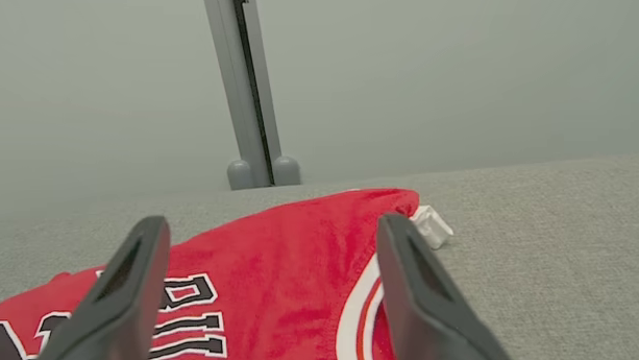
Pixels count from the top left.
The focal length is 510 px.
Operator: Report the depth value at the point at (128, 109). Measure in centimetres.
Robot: 74.8 centimetres
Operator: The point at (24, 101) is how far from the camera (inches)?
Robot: 29.3 inches
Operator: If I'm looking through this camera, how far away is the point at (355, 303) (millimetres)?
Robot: 275 millimetres
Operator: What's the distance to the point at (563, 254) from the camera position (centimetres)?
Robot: 31.9 centimetres
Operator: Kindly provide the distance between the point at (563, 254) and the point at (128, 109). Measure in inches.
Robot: 24.7 inches
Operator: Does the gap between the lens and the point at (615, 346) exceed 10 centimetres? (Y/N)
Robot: Y
